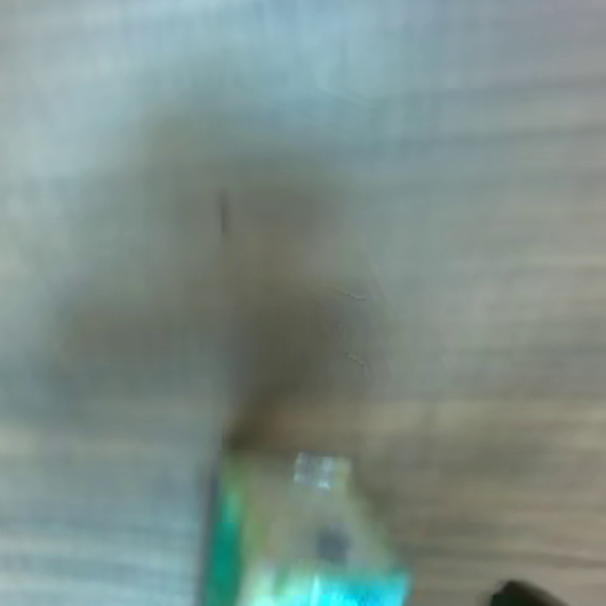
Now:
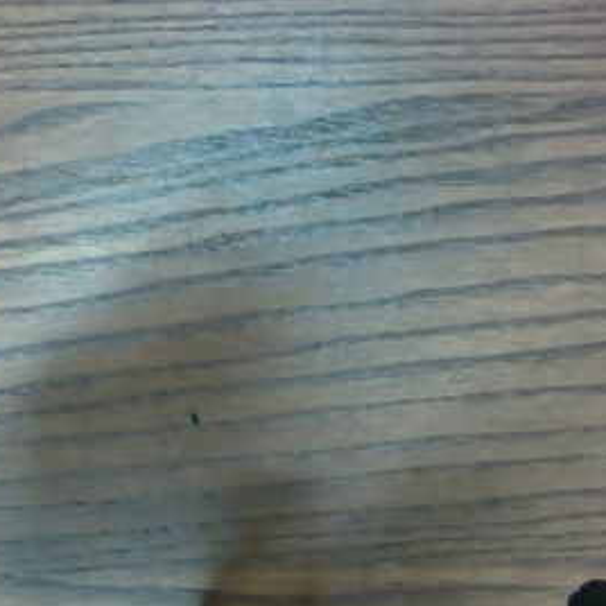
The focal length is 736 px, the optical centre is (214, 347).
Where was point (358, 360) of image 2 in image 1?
[435, 138]
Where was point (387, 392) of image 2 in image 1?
[471, 181]
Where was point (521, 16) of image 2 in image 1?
out of view
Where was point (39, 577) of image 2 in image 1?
[31, 406]
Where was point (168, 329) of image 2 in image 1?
[189, 92]
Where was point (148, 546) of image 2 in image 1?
[162, 371]
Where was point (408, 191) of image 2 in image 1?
out of view
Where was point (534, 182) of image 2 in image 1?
out of view
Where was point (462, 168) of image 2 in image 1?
out of view
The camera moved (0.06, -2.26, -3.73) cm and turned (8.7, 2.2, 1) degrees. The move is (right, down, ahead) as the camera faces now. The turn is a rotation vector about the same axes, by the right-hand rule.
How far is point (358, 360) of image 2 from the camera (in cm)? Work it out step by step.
In image 1: (435, 138)
Lens distortion: small
Corrected for the turn = (435, 138) rotated by (-8.7, -2.2, -1) degrees = (396, 253)
Parallax in y = 253 - 360 = -107 px
Pixels from centre = 253 - 347 = -94 px
Depth = (focal length * move down - pixels from centre * move ahead) / parallax = (736 * (-2.26) - (-94) * (-3.73)) / (-107) = (-1663.36 - 350.62) / (-107) = -2013.98 / (-107) = 18.8 cm
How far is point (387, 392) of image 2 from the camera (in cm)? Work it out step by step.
In image 1: (471, 181)
Lens distortion: small
Corrected for the turn = (471, 181) rotated by (-8.7, -2.2, -1) degrees = (432, 293)
Parallax in y = 293 - 392 = -99 px
Pixels from centre = 293 - 347 = -54 px
Depth = (focal length * move down - pixels from centre * move ahead) / parallax = (736 * (-2.26) - (-54) * (-3.73)) / (-99) = (-1663.36 - 201.42) / (-99) = -1864.78 / (-99) = 18.8 cm
